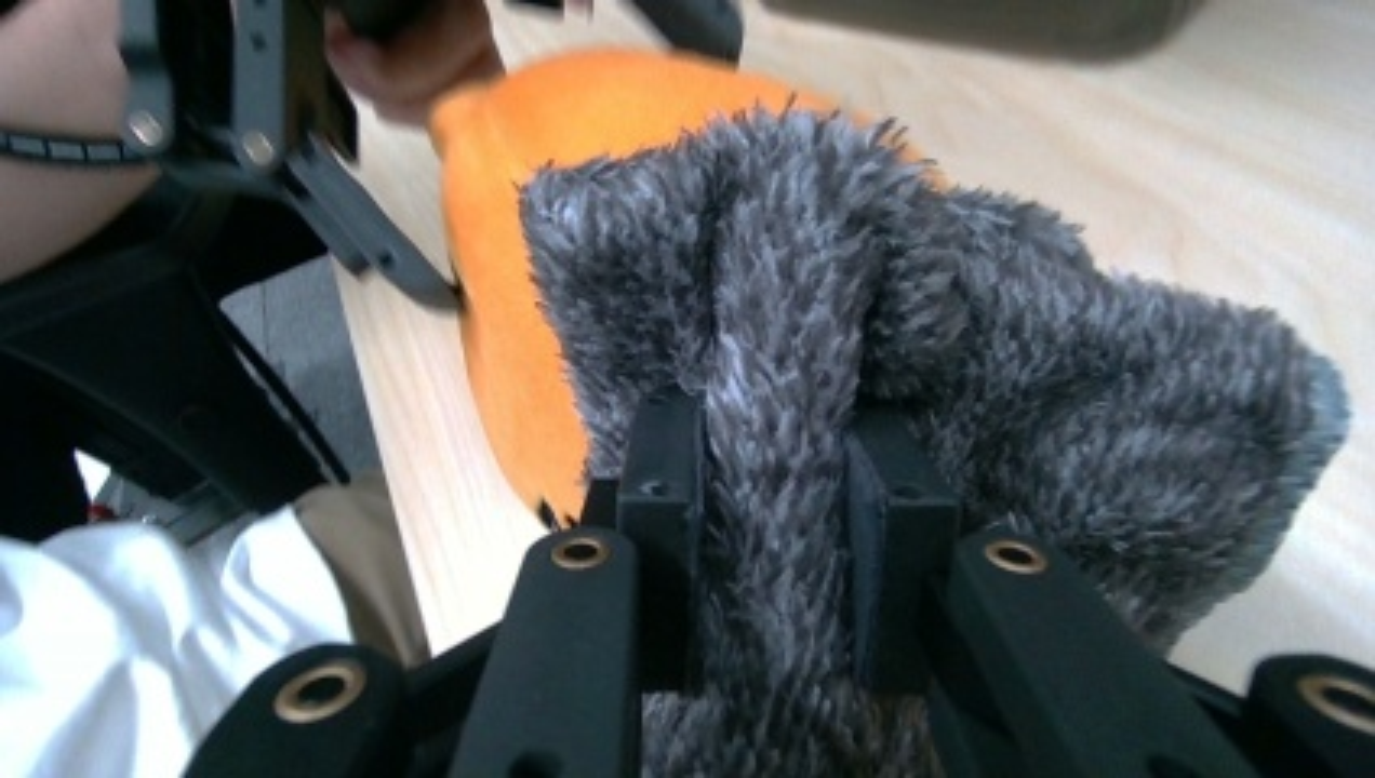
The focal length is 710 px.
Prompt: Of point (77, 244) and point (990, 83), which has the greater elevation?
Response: point (77, 244)

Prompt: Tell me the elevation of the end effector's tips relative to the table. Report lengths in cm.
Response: 8.5

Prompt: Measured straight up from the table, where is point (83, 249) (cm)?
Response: 4.3

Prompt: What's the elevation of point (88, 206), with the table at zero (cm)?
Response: 6.3

